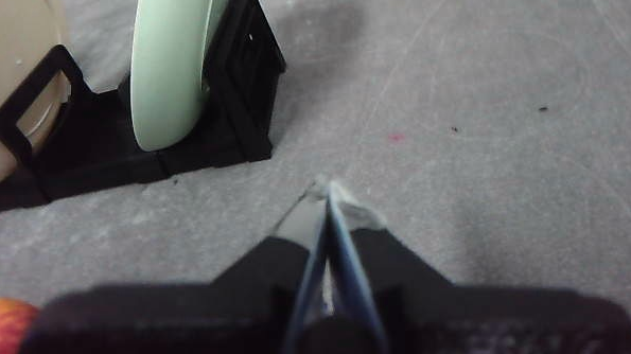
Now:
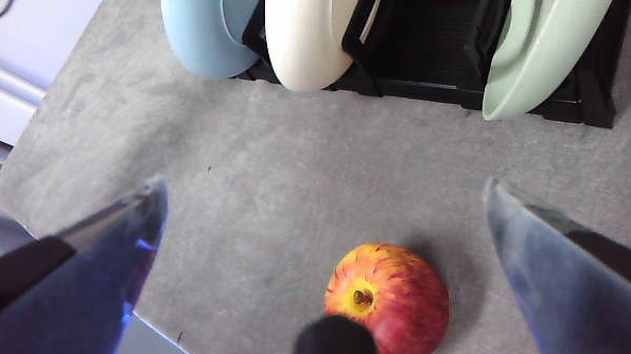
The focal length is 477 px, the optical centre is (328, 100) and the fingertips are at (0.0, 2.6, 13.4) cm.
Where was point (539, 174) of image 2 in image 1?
[211, 213]
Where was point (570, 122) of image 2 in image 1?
[236, 164]
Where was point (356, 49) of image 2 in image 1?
[13, 138]
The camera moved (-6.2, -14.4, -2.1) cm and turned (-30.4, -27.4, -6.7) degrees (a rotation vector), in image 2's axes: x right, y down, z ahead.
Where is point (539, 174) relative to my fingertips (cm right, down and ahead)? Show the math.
In image 1: (211, 213)
Lens distortion: small
Corrected for the turn = (211, 213) rotated by (30.4, 27.4, 6.7) degrees = (452, -52)
Shift in y = -52 - 174 = -226 px
Pixels from centre = -52 - 100 = -152 px
Depth = (focal length * move down - pixels from centre * move ahead) / shift = (477 * (-14.4) - (-152) * (-2.1)) / (-226) = (-6868.8 - 319.2) / (-226) = -7188 / (-226) = 31.8 cm
Right of the camera ~ 13.9 cm
Down from the camera ~ 4.9 cm
From the fingertips = (right, down, depth) - fingertips = (13.9, 4.9, 31.8) - (0.0, 2.6, 13.4) = (13.9, 2.3, 18.4) cm
If I closed now, would that point be between the fingertips? no
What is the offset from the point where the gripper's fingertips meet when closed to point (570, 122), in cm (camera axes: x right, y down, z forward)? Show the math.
In image 1: (236, 164)
Lens distortion: small
Corrected for the turn = (236, 164) rotated by (30.4, 27.4, 6.7) degrees = (486, -105)
Shift in y = -105 - 122 = -227 px
Pixels from centre = -105 - 100 = -205 px
Depth = (focal length * move down - pixels from centre * move ahead) / shift = (477 * (-14.4) - (-205) * (-2.1)) / (-227) = (-6868.8 - 430.5) / (-227) = -7299.3 / (-227) = 32.2 cm
Right of the camera = (x - centre x) * depth / focal length = (570 - 328) * 32.2 / 477 = 16.3 cm
Down from the camera = (y - centre y) * depth / focal length = (122 - 100) * 32.2 / 477 = 1.5 cm
From the fingertips = (right, down, depth) - fingertips = (16.3, 1.5, 32.2) - (0.0, 2.6, 13.4) = (16.3, -1.1, 18.8) cm
If I closed now, would that point be between the fingertips? no
